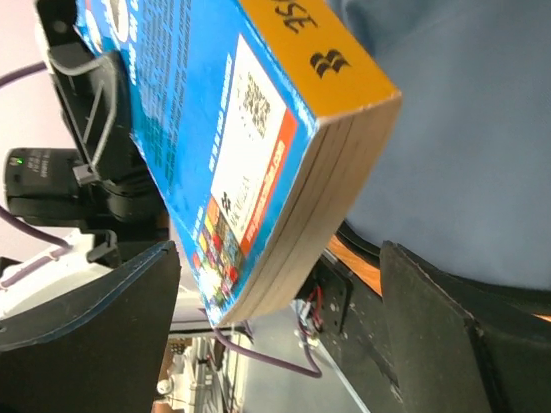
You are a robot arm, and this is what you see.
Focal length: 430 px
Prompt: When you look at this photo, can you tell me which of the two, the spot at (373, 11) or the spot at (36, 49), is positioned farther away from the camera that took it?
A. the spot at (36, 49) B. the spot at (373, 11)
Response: A.

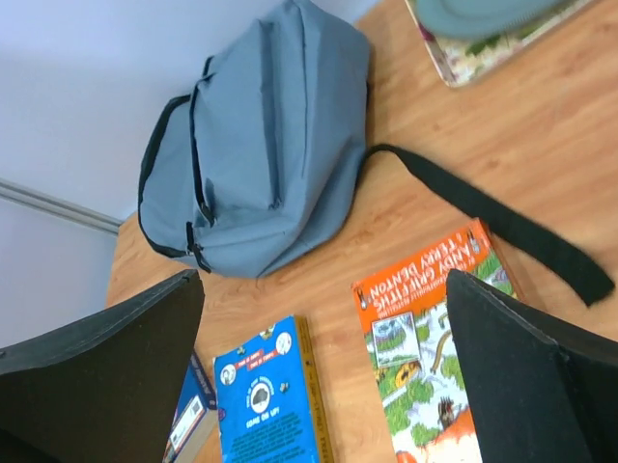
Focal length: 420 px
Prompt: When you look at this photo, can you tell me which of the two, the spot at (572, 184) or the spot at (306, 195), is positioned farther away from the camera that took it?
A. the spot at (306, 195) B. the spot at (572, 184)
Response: A.

